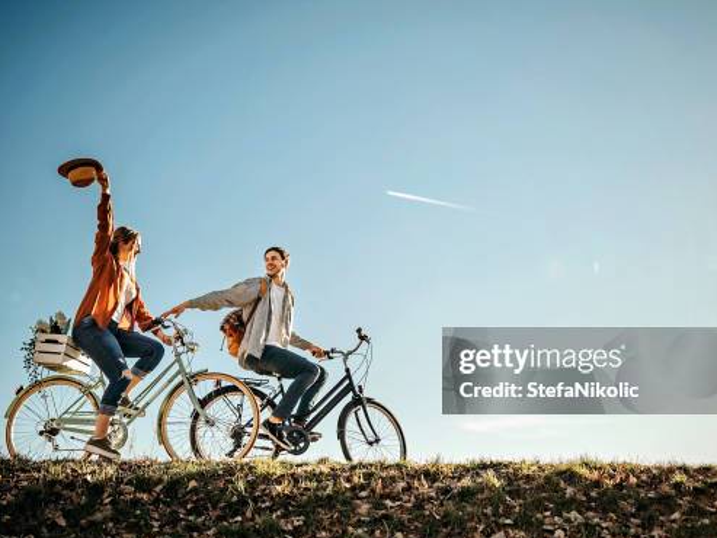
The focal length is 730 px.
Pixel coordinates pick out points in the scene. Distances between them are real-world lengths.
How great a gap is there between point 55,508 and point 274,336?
11.1 feet

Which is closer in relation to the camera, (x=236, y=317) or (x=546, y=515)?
(x=546, y=515)

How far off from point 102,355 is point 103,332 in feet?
0.96

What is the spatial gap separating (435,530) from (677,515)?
2.80 m

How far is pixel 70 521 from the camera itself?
7.72 metres

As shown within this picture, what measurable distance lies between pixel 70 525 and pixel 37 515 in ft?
1.34

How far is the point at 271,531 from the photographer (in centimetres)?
779

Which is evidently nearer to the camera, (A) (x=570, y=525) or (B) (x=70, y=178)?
(A) (x=570, y=525)

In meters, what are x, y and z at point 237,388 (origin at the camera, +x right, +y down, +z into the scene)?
(-1.61, 1.60, 9.79)

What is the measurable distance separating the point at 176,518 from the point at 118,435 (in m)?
2.00

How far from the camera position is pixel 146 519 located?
7844 millimetres

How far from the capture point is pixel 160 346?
31.4 feet

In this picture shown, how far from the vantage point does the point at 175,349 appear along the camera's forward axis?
9.78 meters

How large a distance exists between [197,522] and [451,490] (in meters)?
3.02

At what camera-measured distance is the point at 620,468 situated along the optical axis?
977cm

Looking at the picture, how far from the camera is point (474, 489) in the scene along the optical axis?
348 inches

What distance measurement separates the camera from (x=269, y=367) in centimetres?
985

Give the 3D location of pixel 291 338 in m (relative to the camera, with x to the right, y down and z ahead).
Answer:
(-0.95, 0.98, 10.42)

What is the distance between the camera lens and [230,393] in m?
9.79

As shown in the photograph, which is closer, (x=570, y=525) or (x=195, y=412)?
(x=570, y=525)

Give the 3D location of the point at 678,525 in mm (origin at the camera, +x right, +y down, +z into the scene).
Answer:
(3562, 2860, 8135)
